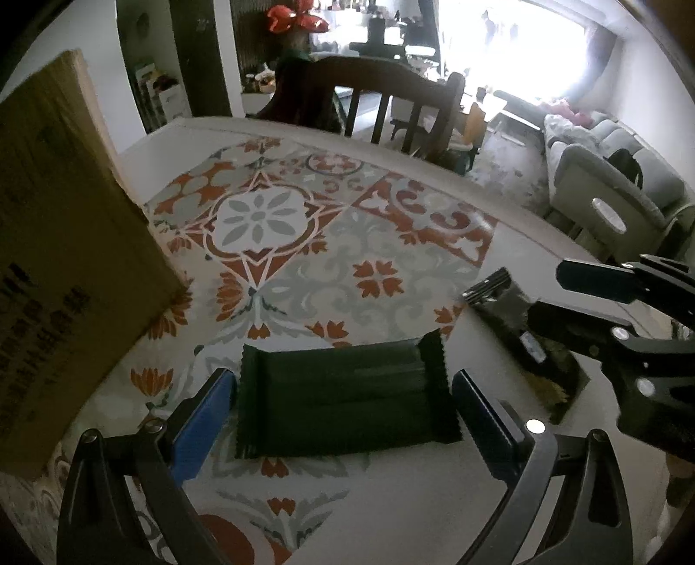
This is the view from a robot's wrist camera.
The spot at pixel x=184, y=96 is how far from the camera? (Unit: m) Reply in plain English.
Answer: Roughly 2.017 m.
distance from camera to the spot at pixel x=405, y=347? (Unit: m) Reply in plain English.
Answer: Looks like 0.115 m.
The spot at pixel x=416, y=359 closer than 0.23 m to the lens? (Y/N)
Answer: Y
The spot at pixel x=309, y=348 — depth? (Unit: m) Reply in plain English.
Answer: About 0.124 m from the camera.
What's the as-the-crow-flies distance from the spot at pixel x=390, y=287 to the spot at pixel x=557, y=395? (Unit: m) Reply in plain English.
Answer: roughly 0.109 m
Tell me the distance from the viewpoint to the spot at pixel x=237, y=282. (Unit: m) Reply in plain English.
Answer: Approximately 0.145 m.
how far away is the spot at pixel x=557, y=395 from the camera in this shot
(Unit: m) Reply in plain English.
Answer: Around 0.096 m.
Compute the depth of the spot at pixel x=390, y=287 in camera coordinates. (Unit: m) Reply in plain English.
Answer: Around 0.143 m.
